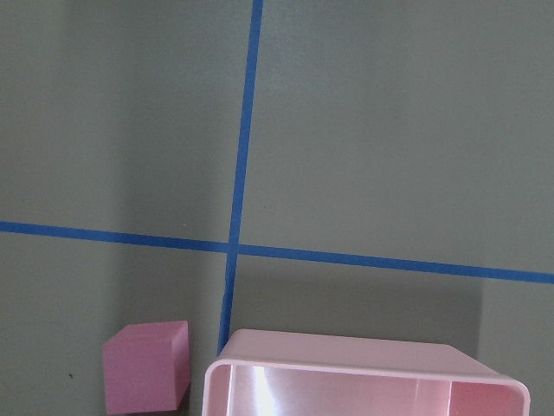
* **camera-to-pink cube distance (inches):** 13.3
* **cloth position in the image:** can't see any cloth
